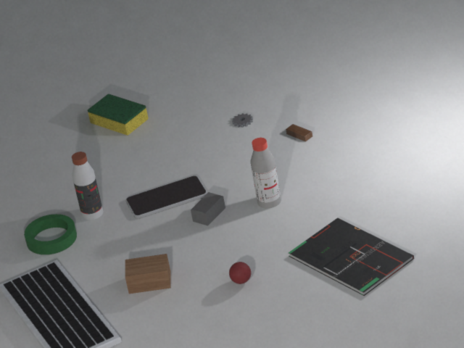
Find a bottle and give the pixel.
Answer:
(86, 187)

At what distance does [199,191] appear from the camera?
395.7 centimetres

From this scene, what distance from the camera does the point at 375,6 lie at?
447.0cm

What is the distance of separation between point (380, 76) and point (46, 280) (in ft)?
3.030

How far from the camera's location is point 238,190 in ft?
12.977

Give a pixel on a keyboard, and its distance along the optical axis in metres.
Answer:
(58, 309), 3.695 metres

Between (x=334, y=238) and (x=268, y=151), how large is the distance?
0.739 ft

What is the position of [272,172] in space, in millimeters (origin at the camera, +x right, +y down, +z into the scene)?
(82, -2, 3848)

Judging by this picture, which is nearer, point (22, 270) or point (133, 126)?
point (22, 270)

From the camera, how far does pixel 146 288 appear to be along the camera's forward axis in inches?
146.55

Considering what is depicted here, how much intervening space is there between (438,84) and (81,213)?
0.832 metres

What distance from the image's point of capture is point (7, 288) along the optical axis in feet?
12.384

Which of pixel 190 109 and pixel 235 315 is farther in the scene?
pixel 190 109

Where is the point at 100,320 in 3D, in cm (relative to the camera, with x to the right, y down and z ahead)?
(-24.9, 27.8, 364.9)

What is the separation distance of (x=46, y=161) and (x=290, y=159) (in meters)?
0.538

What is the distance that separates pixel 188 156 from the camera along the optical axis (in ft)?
13.397

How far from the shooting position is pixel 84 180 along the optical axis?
12.767ft

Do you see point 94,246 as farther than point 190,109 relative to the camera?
No

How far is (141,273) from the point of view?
3.704m
